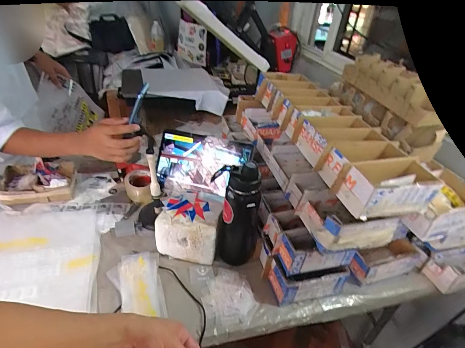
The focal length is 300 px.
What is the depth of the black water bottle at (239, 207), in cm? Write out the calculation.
Edge pixels: (234, 165), (243, 264)
True size: about 23.2 cm
Size in the image = sqrt((243 - 234)^2 + (264 - 165)^2) = 99 px
Depth = focal length * true size / size in the image = 300 * 23.2 / 99 = 70.3 cm
